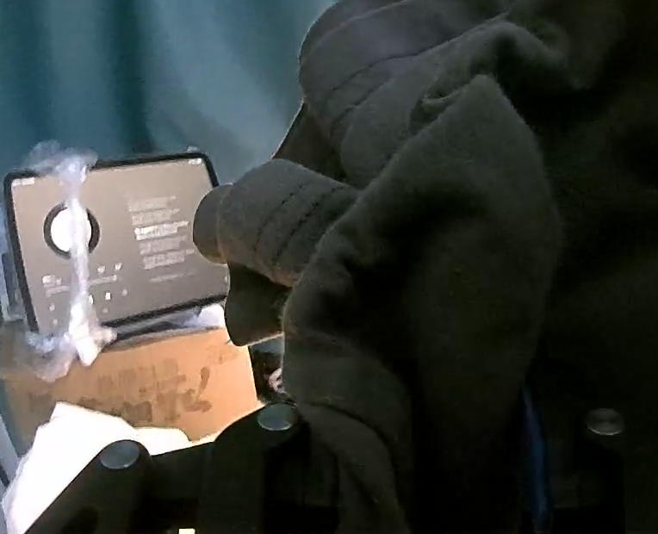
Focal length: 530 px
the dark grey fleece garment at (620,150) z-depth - 3.7 inches
